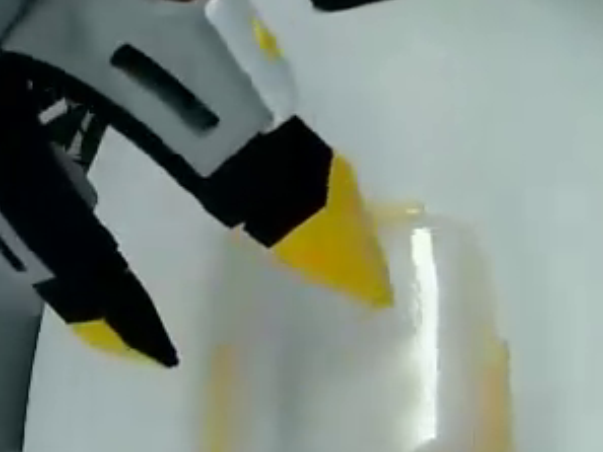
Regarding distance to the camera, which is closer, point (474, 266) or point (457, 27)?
point (474, 266)

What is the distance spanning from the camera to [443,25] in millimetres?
360

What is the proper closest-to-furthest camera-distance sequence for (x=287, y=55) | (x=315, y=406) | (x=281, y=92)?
(x=281, y=92) → (x=315, y=406) → (x=287, y=55)

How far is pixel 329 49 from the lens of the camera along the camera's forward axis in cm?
38.1

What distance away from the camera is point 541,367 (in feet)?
0.613

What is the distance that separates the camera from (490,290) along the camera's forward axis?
0.218m

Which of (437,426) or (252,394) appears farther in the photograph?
(252,394)

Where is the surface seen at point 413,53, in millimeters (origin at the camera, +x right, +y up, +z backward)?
(91, 155, -344)

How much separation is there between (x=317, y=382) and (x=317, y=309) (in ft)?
0.142

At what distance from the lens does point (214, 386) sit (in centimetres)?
24.0

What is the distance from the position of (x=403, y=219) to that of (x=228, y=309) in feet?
0.401

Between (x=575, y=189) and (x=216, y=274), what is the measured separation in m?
0.243

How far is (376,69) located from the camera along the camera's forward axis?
1.130ft

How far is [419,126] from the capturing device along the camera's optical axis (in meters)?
0.295

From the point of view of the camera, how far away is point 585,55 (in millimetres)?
296

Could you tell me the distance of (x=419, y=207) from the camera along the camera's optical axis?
0.259 meters

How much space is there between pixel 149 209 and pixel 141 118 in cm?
28.0

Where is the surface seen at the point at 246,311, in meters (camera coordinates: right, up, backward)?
(-0.034, -0.052, -0.259)

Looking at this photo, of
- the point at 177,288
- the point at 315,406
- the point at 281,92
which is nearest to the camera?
the point at 281,92

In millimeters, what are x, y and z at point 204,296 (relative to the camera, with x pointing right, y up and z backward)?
(-65, -45, -275)

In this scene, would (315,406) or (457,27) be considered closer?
(315,406)

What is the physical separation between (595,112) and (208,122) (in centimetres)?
30.6

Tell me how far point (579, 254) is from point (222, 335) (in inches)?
8.76
